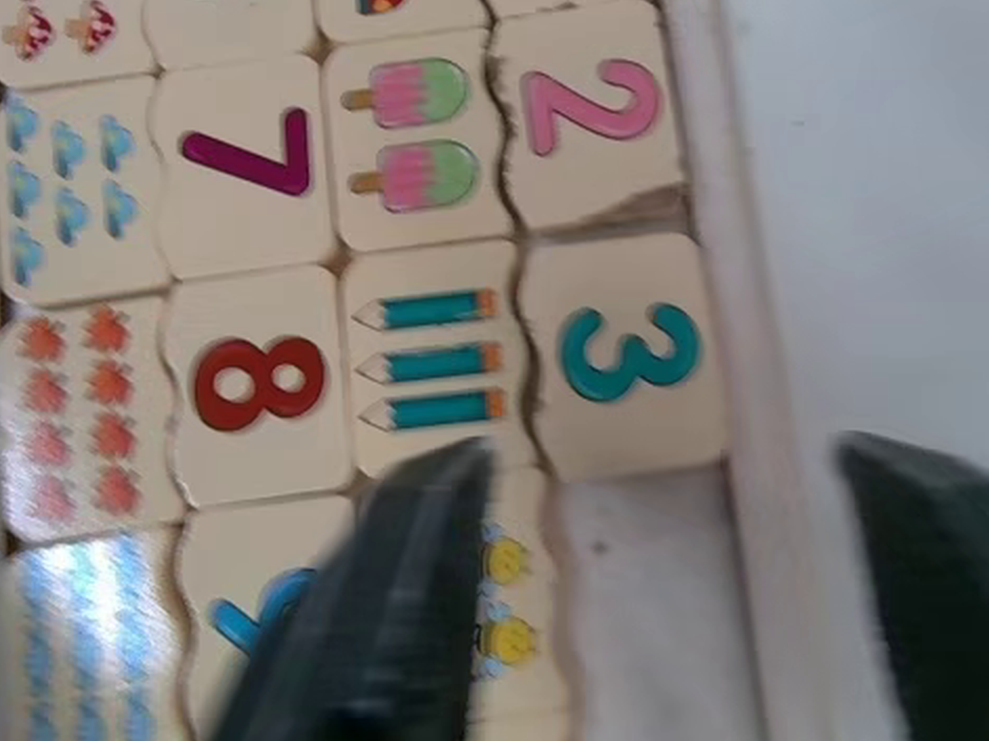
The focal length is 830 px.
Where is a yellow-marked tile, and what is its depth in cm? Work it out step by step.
Pixel: (93, 616)
Endpoints: (5, 666), (181, 655)
Size in the image = √((181 − 5)² + (666 − 655)²) = 176 px
Real size ≈ 2.7 cm
Depth = focal length × real size / size in the image = 830 × 2.7 / 176 = 12.7 cm
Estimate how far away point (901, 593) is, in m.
0.091
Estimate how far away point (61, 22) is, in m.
0.136
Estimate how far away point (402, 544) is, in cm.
7.8
